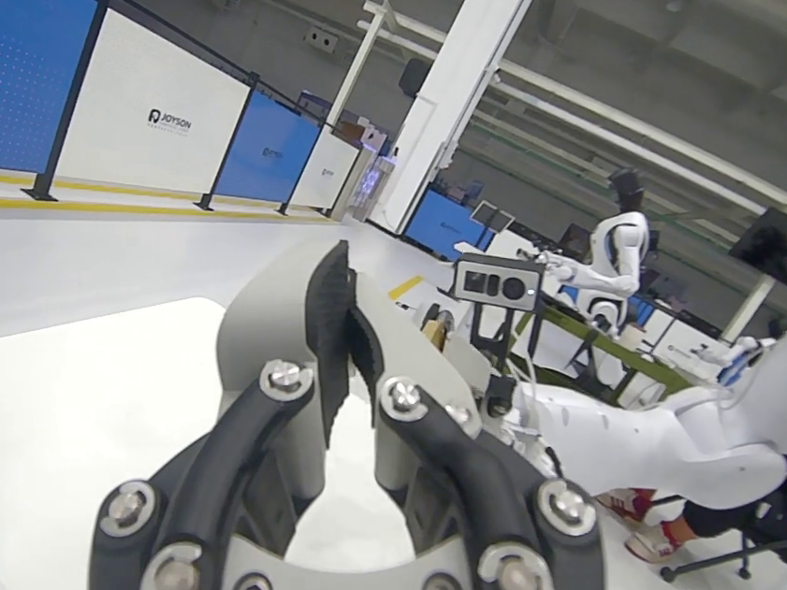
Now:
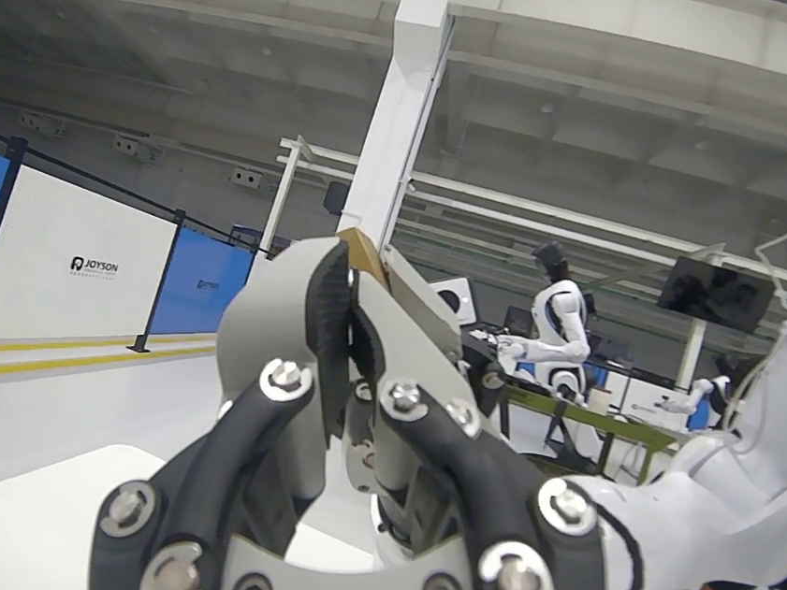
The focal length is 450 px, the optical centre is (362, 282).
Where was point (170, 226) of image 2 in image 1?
[243, 88]
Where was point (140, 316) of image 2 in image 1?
[208, 175]
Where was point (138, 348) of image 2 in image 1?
[204, 205]
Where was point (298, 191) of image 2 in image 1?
[374, 63]
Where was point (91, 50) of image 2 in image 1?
out of view
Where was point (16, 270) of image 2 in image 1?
[99, 115]
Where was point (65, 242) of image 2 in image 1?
[145, 93]
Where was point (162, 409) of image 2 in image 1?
[222, 265]
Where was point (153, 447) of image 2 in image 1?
[211, 298]
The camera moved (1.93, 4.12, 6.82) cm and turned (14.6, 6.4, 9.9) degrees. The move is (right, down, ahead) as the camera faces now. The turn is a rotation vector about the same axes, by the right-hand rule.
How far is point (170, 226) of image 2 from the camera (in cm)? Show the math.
Same point in image 1: (243, 88)
Lens distortion: small
Corrected for the turn = (243, 88) rotated by (-14.6, -6.4, -9.9) degrees = (176, 234)
Parallax in y = 234 - 226 = 8 px, too small to triangulate
Depth ~ 347.2 cm
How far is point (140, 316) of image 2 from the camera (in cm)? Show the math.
Same point in image 1: (208, 175)
Lens distortion: small
Corrected for the turn = (208, 175) rotated by (-14.6, -6.4, -9.9) degrees = (146, 322)
Parallax in x = 146 - 140 = 6 px, too small to triangulate
Depth ~ 344.6 cm
